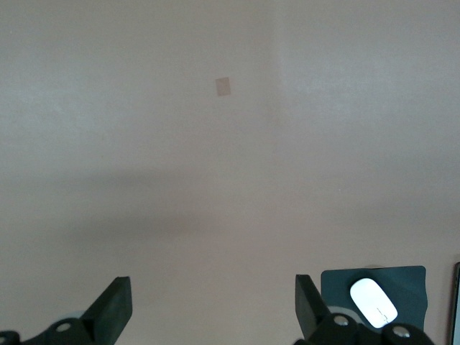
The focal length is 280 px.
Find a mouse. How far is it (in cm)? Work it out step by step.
Pixel: (371, 300)
Edges: (361, 311), (384, 293)
Span in the image = sqrt((384 - 361)^2 + (311 - 293)^2) = 29 px
True span: about 5.7 cm
Depth = focal length * true span / span in the image = 280 * 5.7 / 29 = 55.0 cm
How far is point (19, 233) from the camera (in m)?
0.529
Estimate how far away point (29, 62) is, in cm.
48.0
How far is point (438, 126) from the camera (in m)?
0.493
